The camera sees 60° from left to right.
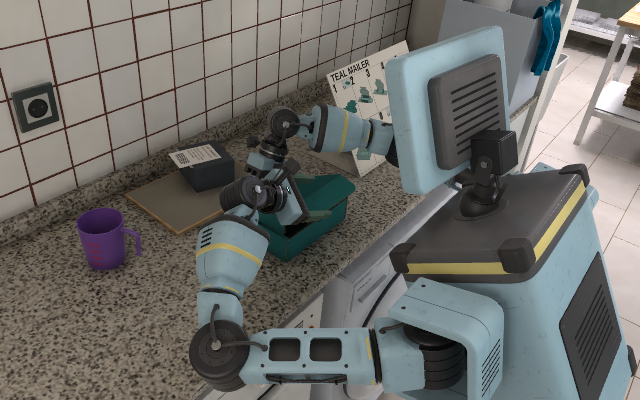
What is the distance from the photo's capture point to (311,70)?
193.0 cm

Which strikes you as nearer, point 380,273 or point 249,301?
point 249,301

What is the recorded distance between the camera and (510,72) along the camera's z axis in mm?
1882

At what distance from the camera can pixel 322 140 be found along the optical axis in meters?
1.264

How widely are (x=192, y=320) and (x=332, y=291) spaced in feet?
1.275

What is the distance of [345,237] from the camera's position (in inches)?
52.95

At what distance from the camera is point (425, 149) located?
2.902 ft

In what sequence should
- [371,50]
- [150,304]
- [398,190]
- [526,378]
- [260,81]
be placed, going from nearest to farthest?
[526,378] < [150,304] < [398,190] < [260,81] < [371,50]

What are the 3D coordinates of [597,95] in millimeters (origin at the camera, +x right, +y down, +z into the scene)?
(1805, -680, 3588)

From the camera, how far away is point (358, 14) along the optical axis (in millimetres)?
2024

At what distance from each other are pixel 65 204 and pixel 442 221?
2.881 ft

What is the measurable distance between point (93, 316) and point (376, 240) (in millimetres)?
708

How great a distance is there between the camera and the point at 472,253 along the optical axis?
0.856m

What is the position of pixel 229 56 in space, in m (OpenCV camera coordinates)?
(-0.258, -0.410, 1.574)

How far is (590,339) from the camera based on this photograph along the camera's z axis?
0.954 meters

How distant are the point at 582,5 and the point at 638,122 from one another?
2709 millimetres

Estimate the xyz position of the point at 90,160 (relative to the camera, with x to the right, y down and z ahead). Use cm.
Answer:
(-55.7, -9.6, 133.8)

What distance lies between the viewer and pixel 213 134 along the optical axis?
1.625 m

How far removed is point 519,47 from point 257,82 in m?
0.874

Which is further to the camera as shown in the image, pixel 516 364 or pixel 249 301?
pixel 249 301

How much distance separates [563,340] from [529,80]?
4.478ft

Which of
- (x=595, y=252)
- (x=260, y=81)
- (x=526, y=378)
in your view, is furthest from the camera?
(x=260, y=81)

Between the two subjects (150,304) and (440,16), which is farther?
(440,16)
